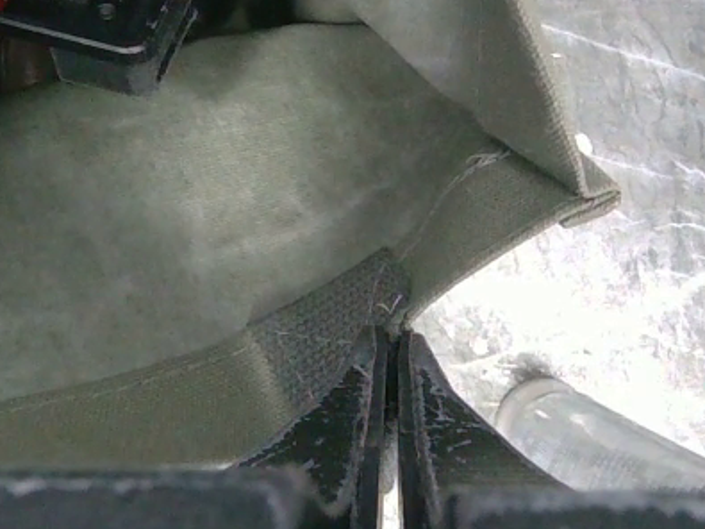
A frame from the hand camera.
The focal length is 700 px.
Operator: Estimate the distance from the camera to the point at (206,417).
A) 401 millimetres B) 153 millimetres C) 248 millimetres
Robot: C
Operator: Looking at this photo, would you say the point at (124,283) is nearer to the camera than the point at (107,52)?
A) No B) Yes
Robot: A
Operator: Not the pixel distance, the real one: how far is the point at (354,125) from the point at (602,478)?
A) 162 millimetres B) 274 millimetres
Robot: A
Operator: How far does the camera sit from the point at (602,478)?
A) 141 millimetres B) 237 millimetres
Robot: B
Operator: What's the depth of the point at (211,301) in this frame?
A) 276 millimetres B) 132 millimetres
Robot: A
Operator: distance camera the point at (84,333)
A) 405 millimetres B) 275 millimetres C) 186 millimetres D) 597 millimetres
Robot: B
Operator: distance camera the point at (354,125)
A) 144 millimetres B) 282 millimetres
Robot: B
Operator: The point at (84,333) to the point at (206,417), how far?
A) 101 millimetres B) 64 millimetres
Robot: B
